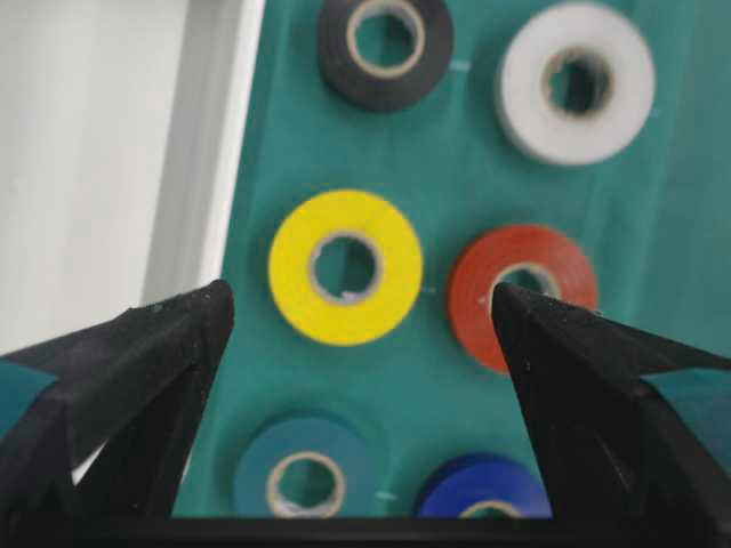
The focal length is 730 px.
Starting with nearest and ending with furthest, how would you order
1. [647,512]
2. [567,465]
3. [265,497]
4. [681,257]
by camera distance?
[647,512] < [567,465] < [265,497] < [681,257]

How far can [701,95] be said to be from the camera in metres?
0.38

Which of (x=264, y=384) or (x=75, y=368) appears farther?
(x=264, y=384)

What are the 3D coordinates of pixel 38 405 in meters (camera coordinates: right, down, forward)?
(-0.040, 0.017, 0.092)

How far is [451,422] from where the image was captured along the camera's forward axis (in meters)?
0.38

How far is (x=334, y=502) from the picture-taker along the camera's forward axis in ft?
1.19

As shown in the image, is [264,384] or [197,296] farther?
[264,384]

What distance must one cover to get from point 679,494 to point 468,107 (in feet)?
1.01

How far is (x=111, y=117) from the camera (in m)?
0.37

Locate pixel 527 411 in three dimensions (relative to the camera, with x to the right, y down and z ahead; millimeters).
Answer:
(34, 28, 144)

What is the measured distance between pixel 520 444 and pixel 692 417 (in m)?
0.31

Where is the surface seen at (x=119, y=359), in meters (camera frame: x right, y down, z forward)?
(-0.035, 0.013, 0.108)

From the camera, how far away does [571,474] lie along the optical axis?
0.13 metres

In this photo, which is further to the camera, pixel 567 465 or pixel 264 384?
pixel 264 384

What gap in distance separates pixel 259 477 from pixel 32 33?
24.9 cm

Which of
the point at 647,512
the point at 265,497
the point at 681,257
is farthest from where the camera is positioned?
the point at 681,257

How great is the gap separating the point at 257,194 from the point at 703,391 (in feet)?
0.97

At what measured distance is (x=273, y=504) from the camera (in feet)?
1.17

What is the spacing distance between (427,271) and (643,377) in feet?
0.91

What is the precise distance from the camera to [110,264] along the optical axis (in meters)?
0.37

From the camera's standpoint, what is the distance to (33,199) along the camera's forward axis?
0.37 m

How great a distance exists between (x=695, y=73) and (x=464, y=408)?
0.21 m

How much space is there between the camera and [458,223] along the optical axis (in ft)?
1.24
